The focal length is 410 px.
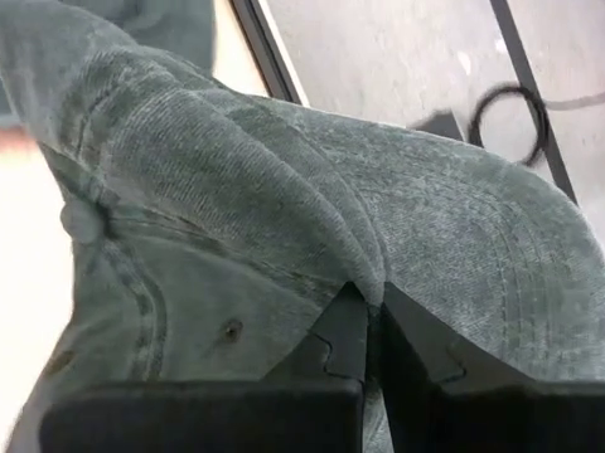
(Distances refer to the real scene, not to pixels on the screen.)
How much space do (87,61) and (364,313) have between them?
0.104m

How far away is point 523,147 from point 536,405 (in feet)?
5.223

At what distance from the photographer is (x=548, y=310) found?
126 millimetres

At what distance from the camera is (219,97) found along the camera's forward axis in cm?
12.5

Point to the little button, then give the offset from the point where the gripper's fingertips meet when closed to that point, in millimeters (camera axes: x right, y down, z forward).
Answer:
(82,220), offset (-89, -21, 28)

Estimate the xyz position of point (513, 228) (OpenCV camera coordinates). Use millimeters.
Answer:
(70, 1, 129)

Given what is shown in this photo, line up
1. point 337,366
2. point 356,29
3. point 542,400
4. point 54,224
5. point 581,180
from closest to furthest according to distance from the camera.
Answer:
point 542,400 → point 337,366 → point 54,224 → point 356,29 → point 581,180

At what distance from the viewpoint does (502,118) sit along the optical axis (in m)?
1.375

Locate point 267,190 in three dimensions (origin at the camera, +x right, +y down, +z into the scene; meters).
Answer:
(-0.009, -0.010, 0.113)

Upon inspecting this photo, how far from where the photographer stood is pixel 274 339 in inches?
4.71

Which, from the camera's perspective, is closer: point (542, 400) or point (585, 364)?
point (542, 400)

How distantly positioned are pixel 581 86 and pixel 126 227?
6.241 feet

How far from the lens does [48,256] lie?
316 millimetres

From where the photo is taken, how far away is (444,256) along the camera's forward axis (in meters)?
0.126

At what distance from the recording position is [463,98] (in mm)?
1390

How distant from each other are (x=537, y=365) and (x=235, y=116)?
12.2 cm

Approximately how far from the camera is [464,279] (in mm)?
125

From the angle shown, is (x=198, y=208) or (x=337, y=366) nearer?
(x=337, y=366)
